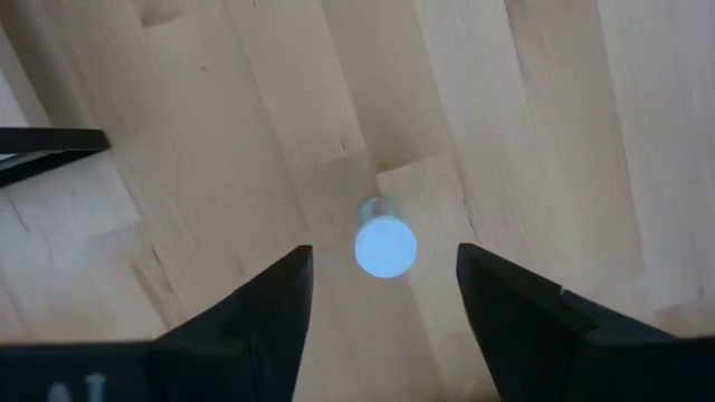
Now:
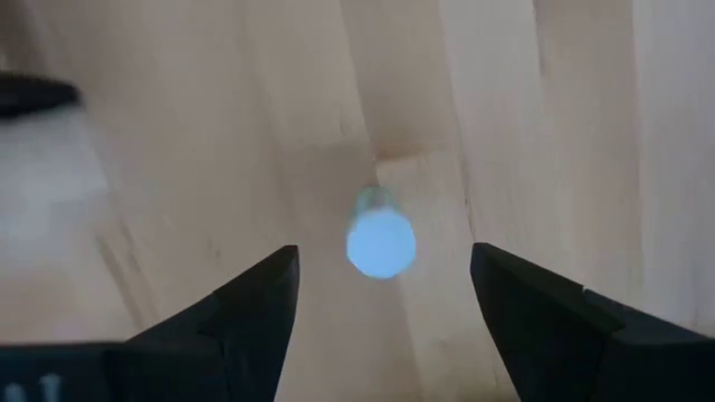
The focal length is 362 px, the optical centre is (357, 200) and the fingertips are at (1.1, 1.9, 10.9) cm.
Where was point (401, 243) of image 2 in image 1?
[403, 246]
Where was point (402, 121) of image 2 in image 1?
[397, 132]
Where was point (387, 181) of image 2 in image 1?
[388, 189]
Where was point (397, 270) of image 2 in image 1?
[402, 270]
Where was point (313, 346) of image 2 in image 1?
[332, 346]
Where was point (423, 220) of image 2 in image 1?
[425, 222]
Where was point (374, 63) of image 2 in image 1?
[366, 83]
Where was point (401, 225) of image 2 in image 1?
[402, 230]
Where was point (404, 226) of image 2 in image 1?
[405, 230]
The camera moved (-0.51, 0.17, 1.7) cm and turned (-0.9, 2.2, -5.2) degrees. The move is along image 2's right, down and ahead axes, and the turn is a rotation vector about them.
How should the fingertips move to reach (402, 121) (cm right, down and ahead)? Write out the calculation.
Match in image 1: (397, 132)
Lens distortion: small
With the camera's turn undone = (397, 132) rotated by (0.9, -2.2, 5.2) degrees = (389, 130)
Disparity in x = 389 - 402 = -13 px
Pixels from centre = 389 - 357 = 32 px
Depth = (focal length × move right - pixels from centre × move ahead) / disparity = (362 × (-0.51) - 32 × 1.7) / (-13) = (-184.62 - 54.4) / (-13) = -239.02 / (-13) = 18.4 cm
Right of the camera = (x - centre x) × depth / focal length = (402 - 357) × 18.4 / 362 = 2.3 cm
Down from the camera = (y - centre y) × depth / focal length = (121 - 200) × 18.4 / 362 = -4.0 cm
Offset = (right, down, depth) - fingertips = (2.3, -4.0, 18.4) - (1.1, 1.9, 10.9) = (1.2, -5.9, 7.5) cm
Would the fingertips close on that exact spot? no
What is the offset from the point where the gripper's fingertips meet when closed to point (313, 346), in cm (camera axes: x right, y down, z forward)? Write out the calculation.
Match in image 1: (332, 346)
Lens distortion: small
With the camera's turn undone = (332, 346) rotated by (0.9, -2.2, 5.2) degrees = (305, 337)
Disparity in y = 337 - 346 = -9 px, too small to triangulate
Depth ≈ 21.5 cm
Right of the camera = (x - centre x) × depth / focal length = (313 - 357) × 21.5 / 362 = -2.6 cm
Down from the camera = (y - centre y) × depth / focal length = (346 - 200) × 21.5 / 362 = 8.7 cm
Offset = (right, down, depth) - fingertips = (-2.6, 8.7, 21.5) - (1.1, 1.9, 10.9) = (-3.7, 6.8, 10.6) cm
Would the fingertips close on that exact spot? no
